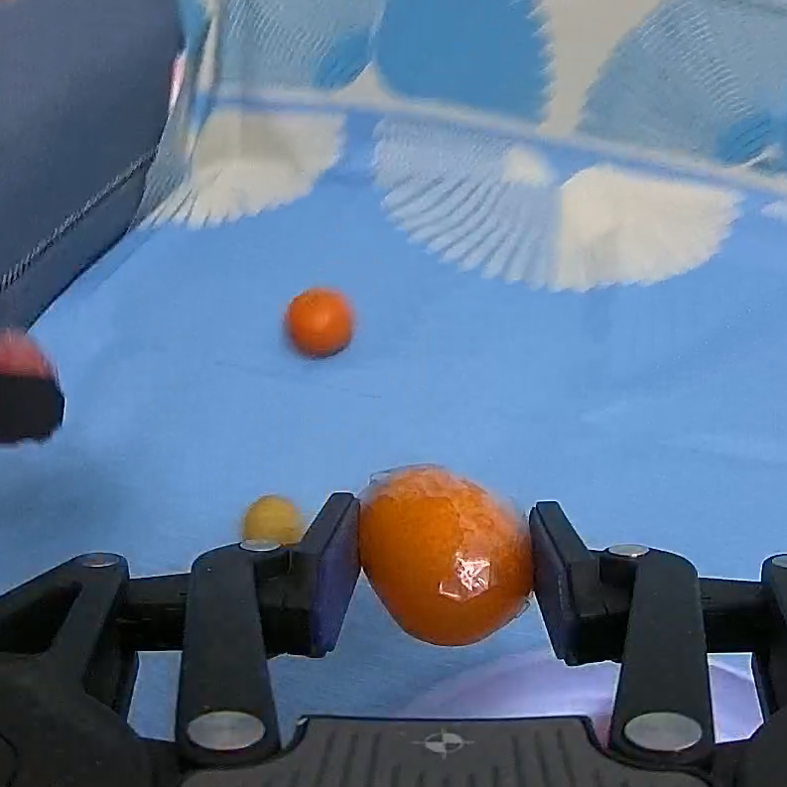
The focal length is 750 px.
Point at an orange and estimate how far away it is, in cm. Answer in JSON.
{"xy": [444, 552], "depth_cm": 12.8}
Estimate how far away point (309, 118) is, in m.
0.565
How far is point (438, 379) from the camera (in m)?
0.399
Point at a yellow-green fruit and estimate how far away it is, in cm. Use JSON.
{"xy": [273, 516], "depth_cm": 31.0}
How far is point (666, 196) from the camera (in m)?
0.513
